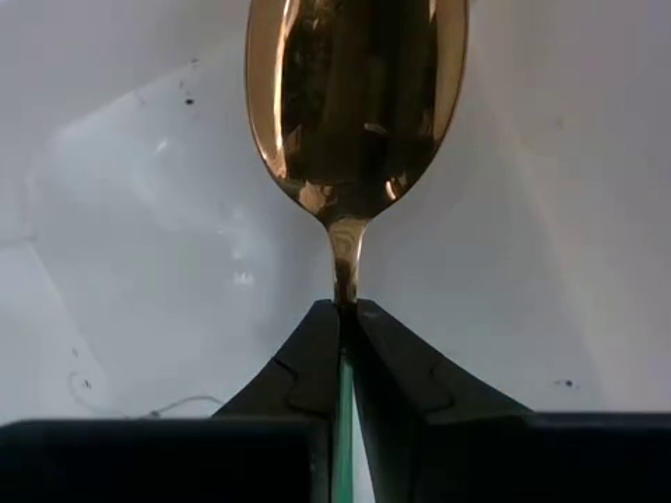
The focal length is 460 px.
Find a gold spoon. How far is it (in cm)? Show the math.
Location: (357, 104)
Edge pixels: (256, 142), (441, 142)
Size in the image = 441 − 256 = 185 px
Actual size ≈ 4.1 cm
Distance from the camera = focal length × actual size / size in the image = 460 × 4.1 / 185 = 10.2 cm
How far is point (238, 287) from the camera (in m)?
0.12
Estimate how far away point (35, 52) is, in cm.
11.8
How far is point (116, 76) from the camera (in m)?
0.12
